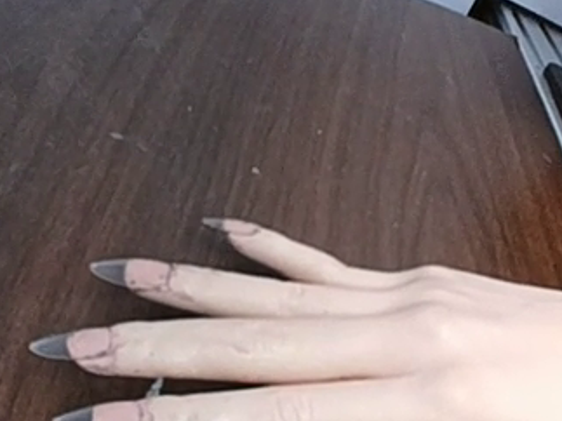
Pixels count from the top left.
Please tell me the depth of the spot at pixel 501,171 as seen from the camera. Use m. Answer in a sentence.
The estimated depth of the spot at pixel 501,171 from the camera is 0.280m.
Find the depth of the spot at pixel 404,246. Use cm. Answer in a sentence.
The z-distance from the camera to the spot at pixel 404,246 is 22.0cm.
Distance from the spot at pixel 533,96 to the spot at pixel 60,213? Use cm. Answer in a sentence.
distance from the spot at pixel 60,213 to the spot at pixel 533,96 is roughly 30.8cm
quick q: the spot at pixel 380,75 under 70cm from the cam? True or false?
True.
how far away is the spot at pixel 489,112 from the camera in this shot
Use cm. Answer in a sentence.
The spot at pixel 489,112 is at a depth of 32.3cm.
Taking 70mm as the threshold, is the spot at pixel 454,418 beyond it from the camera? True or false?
True.
